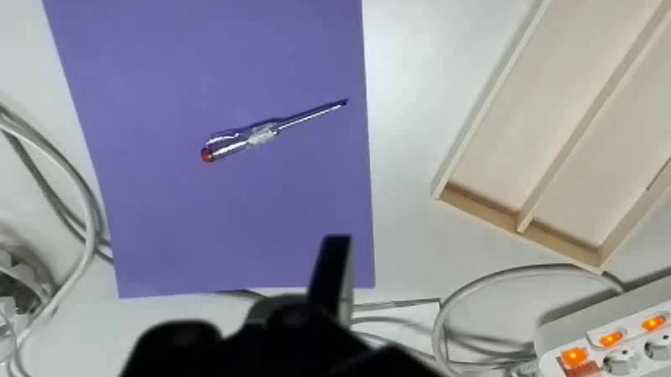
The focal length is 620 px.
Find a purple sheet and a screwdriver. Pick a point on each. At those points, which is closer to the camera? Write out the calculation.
Purple sheet: at (259, 223), depth ≈ 60.0 cm
Screwdriver: at (274, 131), depth ≈ 54.6 cm
Compare the depths: 54.6 < 60.0
Answer: screwdriver
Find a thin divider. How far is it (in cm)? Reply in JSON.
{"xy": [598, 104], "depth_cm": 51.1}
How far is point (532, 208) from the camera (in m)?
0.557
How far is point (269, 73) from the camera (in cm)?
52.2
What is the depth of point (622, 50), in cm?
49.4
